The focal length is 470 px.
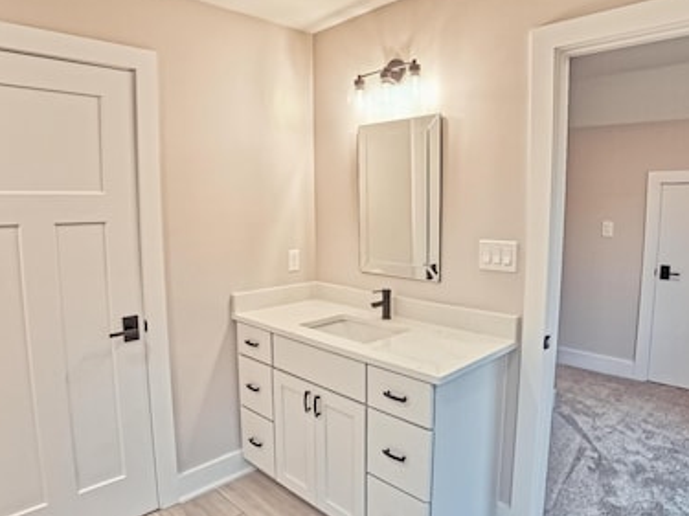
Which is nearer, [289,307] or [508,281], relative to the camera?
[508,281]

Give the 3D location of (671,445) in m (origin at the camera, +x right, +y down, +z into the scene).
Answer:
(2.02, 1.16, 2.88)

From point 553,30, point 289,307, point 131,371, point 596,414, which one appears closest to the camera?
point 553,30

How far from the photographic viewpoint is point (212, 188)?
7.72 feet

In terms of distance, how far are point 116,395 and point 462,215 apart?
176cm

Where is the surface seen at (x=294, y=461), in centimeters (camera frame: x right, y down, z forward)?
(-24, 97, 223)

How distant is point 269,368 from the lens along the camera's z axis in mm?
2304

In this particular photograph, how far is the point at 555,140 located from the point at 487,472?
1411mm

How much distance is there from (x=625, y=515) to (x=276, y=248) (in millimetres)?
2191

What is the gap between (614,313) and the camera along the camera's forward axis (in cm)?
406

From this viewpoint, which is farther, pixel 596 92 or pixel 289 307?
pixel 596 92

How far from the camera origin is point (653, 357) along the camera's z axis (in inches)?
152

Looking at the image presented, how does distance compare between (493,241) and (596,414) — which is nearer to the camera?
(493,241)

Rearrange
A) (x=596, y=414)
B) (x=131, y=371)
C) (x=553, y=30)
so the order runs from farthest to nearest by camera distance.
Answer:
(x=596, y=414)
(x=131, y=371)
(x=553, y=30)

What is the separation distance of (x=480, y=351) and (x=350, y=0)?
5.73ft

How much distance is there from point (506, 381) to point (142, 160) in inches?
73.2

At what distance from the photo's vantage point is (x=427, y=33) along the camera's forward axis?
218 centimetres

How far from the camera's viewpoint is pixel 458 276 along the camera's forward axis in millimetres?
2186

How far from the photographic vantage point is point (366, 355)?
184cm

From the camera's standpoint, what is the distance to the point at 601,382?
389 centimetres

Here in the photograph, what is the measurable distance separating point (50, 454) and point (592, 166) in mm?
4272

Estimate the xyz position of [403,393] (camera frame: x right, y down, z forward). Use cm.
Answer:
(22, 50, 173)

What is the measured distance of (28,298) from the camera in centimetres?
185
